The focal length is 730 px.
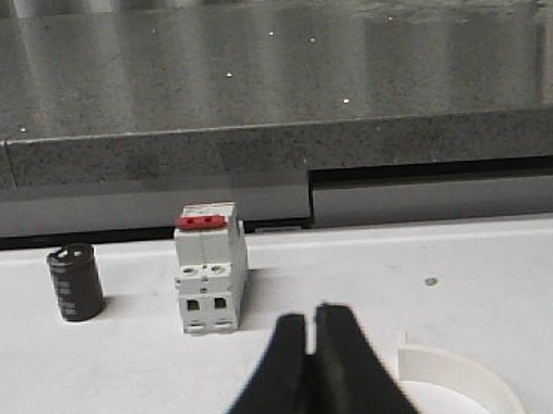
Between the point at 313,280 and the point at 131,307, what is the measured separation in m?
0.130

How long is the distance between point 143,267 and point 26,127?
0.154 metres

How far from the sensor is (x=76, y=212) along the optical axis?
60.7 cm

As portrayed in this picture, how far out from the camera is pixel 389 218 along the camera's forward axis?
23.82 inches

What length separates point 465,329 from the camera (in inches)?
18.11

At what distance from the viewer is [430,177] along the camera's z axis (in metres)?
0.592

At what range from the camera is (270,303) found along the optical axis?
1.683ft

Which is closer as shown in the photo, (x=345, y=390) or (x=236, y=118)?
(x=345, y=390)

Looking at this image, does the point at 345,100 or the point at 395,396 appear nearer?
the point at 395,396

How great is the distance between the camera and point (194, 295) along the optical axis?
0.475m

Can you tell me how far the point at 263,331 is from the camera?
483 mm

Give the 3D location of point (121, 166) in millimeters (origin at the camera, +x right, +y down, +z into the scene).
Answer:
(-121, -32, 577)

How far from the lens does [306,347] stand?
0.101 m

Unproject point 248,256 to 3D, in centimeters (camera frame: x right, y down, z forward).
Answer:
(-2.2, 3.9, 57.6)

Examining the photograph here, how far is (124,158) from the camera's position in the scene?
22.61 inches

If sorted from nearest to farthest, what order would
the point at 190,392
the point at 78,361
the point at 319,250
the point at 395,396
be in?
1. the point at 395,396
2. the point at 190,392
3. the point at 78,361
4. the point at 319,250

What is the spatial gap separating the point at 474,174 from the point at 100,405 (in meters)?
0.333

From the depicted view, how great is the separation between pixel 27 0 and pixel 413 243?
0.830 meters

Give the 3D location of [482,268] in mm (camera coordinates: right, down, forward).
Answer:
(147, 44, 523)

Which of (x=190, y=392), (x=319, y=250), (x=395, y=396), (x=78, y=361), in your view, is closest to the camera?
(x=395, y=396)

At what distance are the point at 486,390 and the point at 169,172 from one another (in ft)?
0.973

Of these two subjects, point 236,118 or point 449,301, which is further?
point 236,118
